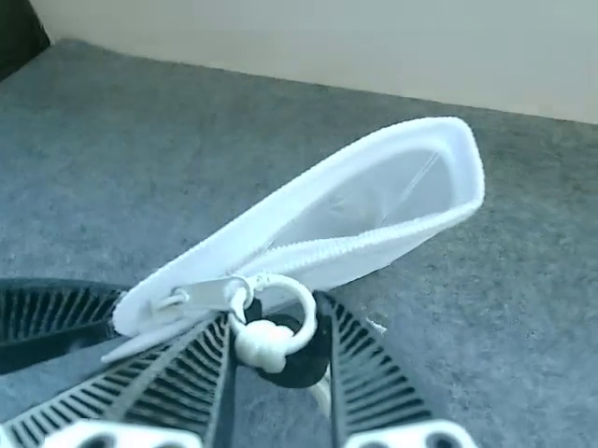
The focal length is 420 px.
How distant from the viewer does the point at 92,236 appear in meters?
0.373

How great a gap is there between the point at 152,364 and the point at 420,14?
0.421m

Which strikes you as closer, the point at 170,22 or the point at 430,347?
the point at 430,347

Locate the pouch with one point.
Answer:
(392, 187)

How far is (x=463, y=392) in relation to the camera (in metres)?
0.256

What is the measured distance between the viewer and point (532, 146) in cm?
39.4

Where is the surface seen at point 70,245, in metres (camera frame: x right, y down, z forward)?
(-0.209, 0.018, 0.369)

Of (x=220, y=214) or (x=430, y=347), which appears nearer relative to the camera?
(x=430, y=347)

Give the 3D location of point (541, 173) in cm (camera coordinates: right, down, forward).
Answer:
(20.2, -4.5, 37.0)

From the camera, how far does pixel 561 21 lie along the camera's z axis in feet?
1.216

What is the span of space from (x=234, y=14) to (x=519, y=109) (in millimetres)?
330

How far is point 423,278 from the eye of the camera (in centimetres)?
31.1

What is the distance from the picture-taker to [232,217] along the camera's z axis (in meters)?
0.369

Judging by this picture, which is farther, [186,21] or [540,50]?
[186,21]

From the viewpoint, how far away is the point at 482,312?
289 millimetres

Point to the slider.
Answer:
(182, 301)

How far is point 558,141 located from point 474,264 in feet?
0.573

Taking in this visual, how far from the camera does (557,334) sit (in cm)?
27.4

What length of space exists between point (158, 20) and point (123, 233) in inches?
12.56

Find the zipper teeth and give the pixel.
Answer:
(375,239)
